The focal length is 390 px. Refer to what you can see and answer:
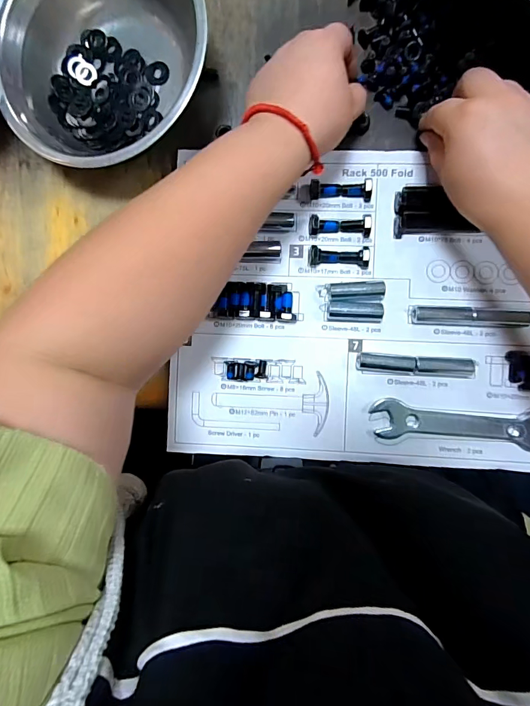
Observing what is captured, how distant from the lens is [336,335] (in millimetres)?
358

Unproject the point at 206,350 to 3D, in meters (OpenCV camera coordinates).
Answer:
(-0.054, -0.003, 0.363)

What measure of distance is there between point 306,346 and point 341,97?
7.86 inches

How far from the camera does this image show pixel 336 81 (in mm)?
264

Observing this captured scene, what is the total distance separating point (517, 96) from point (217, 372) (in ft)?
1.006

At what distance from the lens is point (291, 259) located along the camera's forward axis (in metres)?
0.353

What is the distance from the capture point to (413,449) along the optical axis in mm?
362

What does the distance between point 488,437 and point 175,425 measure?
0.279 m

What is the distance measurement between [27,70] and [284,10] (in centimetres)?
23.6

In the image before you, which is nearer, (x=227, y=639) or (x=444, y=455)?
(x=227, y=639)

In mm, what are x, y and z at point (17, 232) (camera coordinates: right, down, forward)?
(-240, -118, 366)

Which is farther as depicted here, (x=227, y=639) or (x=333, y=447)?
(x=333, y=447)

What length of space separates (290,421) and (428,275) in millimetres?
181

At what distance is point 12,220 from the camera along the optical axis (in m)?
0.364

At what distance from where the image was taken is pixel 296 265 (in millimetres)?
353

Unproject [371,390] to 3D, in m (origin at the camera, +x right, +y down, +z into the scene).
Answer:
(0.096, 0.033, 0.360)

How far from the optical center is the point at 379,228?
13.66 inches

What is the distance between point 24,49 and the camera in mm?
313

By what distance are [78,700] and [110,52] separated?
0.454 metres

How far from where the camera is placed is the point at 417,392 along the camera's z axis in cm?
35.8

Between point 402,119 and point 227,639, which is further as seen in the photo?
point 402,119
